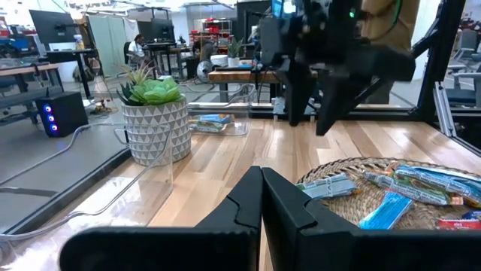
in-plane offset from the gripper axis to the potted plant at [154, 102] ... 17.8 centimeters to the left / 4.0 centimeters down
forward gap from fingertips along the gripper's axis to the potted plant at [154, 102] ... 36.0 centimeters
